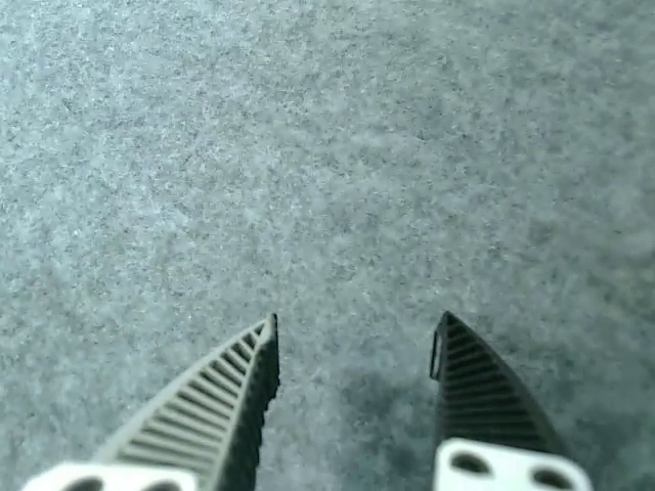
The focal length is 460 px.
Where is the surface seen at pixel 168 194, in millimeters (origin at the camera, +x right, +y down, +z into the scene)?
(-67, -22, 196)

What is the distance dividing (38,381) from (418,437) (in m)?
0.14

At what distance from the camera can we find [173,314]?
0.17 m

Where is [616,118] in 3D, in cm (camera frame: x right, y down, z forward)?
(11.2, -5.0, 18.0)

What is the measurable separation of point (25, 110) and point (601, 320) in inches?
10.43

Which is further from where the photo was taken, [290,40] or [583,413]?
[290,40]

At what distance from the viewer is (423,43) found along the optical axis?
0.21 meters

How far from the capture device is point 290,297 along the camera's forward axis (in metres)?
0.17

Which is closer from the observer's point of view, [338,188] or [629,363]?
[629,363]

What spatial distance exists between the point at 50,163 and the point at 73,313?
0.08m

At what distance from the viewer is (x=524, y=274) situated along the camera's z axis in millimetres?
162

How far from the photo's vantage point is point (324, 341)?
16.3cm

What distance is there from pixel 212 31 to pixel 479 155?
0.14 metres

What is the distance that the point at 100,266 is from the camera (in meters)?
0.19

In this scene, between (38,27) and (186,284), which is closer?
(186,284)

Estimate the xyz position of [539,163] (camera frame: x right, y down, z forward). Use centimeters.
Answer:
(8.1, -3.2, 17.7)

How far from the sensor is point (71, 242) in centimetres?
19.3

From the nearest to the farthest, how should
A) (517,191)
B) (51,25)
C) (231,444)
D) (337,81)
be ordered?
(231,444)
(517,191)
(337,81)
(51,25)

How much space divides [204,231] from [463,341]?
11.4 cm

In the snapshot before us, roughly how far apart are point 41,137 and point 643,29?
272 mm

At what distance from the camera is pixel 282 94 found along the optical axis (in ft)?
0.68

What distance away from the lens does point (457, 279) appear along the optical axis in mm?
165

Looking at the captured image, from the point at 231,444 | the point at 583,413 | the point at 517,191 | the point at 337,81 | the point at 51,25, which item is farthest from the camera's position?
the point at 51,25
